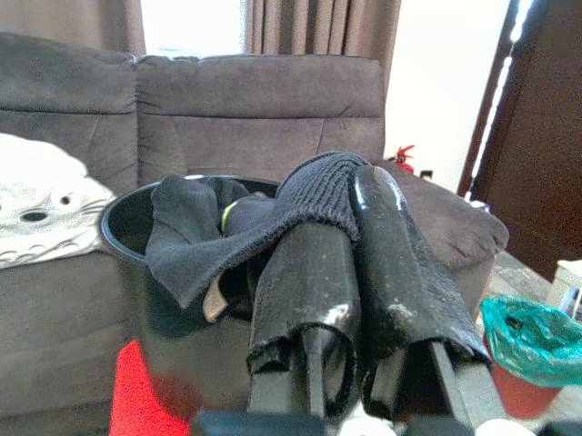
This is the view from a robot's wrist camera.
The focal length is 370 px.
Of the teal bag at (533, 331) and the dark knitted cloth at (315, 195), the shallower in depth is the dark knitted cloth.
Comparing how far the surface at (57, 351) and the surface at (177, 65) are from the camera, the nearer is the surface at (57, 351).
In camera coordinates, the surface at (78, 135) has a depth of 102.8 cm.
The surface at (253, 347) lies at roughly 6.4 cm from the camera.
Along the camera's viewing axis, the surface at (358, 388) is 6.8 cm out.
Looking at the surface at (300, 14) and the surface at (129, 125), the camera sits closer to the surface at (129, 125).
